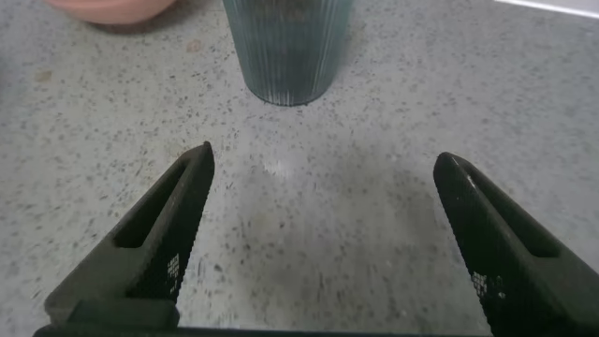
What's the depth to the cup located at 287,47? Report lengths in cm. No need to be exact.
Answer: 18
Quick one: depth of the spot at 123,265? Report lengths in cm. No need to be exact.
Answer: 7
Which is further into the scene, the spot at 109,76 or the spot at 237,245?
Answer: spot at 109,76
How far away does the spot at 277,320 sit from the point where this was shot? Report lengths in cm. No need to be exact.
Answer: 16
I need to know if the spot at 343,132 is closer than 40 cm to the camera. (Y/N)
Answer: Y
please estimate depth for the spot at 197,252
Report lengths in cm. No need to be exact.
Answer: 17
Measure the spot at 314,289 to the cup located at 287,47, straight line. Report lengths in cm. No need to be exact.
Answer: 14
